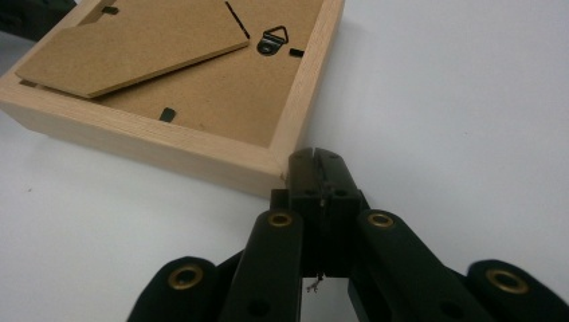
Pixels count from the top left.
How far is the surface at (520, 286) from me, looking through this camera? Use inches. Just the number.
2.1
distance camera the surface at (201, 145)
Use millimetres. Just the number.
100
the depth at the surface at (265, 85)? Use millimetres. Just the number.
113
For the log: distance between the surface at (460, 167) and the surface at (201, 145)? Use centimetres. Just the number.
11.4
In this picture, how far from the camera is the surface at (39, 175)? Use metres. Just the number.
0.128
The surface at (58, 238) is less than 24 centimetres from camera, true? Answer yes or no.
yes
